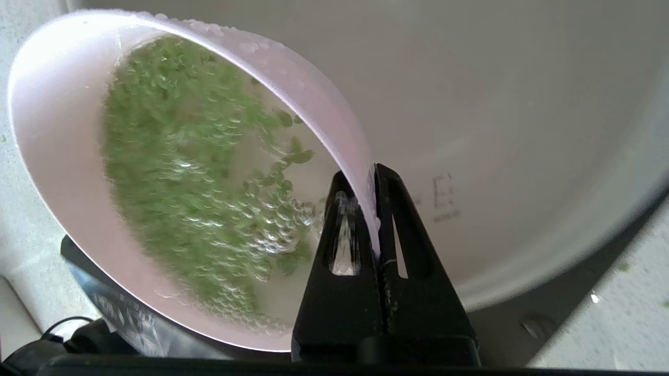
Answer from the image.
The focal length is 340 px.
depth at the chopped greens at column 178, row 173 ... 15 centimeters
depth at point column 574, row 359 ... 33 centimeters
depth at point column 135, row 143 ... 15 centimeters
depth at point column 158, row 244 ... 17 centimeters
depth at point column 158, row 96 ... 13 centimeters
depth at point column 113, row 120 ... 14 centimeters
